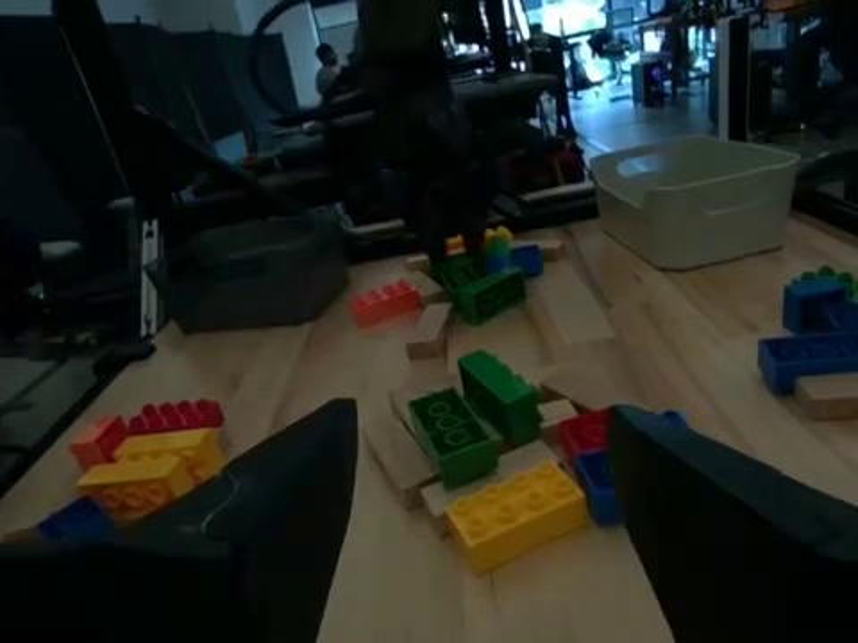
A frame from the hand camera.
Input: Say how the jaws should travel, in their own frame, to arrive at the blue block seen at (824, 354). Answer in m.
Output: right by 0.221, then down by 0.082, then forward by 0.220
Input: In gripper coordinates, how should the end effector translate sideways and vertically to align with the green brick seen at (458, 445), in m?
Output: right by 0.002, then down by 0.113
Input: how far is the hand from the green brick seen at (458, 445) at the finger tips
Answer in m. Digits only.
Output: 0.205
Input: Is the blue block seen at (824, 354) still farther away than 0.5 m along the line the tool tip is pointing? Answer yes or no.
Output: No.
